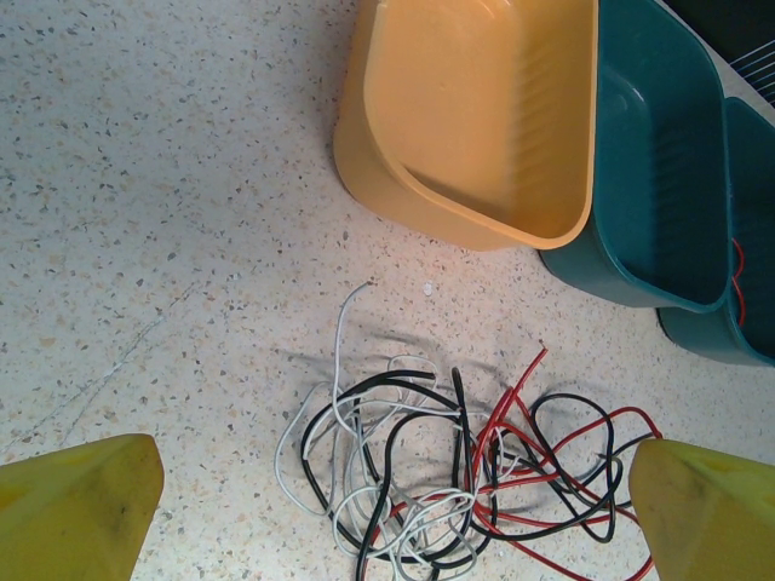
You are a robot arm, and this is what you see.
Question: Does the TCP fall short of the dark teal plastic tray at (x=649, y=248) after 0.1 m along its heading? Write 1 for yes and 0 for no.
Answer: 1

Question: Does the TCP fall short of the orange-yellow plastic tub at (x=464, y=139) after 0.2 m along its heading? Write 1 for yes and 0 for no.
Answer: 1

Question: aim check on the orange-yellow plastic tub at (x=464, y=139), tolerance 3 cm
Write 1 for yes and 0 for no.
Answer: 0

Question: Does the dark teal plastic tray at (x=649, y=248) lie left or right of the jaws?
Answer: right

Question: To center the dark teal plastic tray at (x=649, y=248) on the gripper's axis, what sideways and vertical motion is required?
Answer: right 0.226 m and down 0.084 m

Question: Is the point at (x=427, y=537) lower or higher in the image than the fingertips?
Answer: lower

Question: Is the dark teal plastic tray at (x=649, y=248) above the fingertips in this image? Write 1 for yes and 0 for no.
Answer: 1

